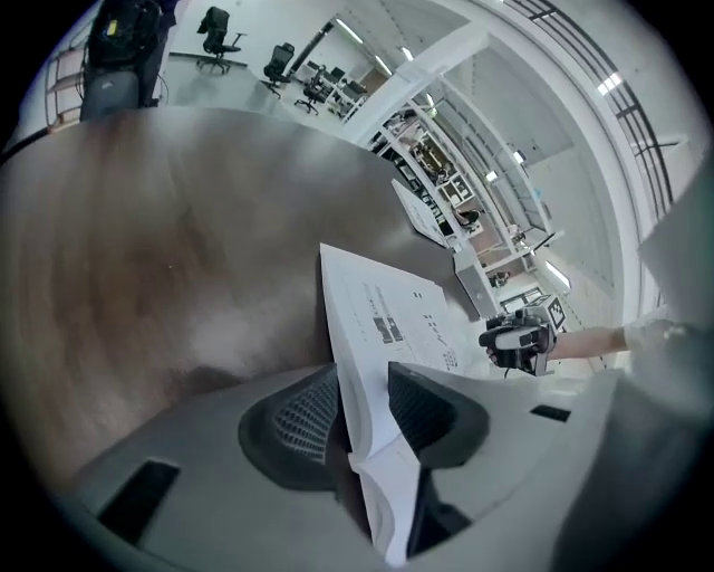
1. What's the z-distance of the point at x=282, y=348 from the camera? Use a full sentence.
The camera is separated from the point at x=282, y=348 by 0.100 m.
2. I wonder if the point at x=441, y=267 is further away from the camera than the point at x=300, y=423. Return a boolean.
True
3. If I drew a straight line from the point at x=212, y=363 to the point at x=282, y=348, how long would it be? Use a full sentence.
Going straight from the point at x=212, y=363 to the point at x=282, y=348 covers 0.043 m.
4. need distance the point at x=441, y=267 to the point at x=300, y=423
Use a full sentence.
The point at x=300, y=423 lies at a distance from the point at x=441, y=267 of about 0.452 m.
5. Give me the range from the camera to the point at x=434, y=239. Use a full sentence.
The distance from the camera to the point at x=434, y=239 comes out to 0.478 m.
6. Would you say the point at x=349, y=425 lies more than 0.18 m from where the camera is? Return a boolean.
False
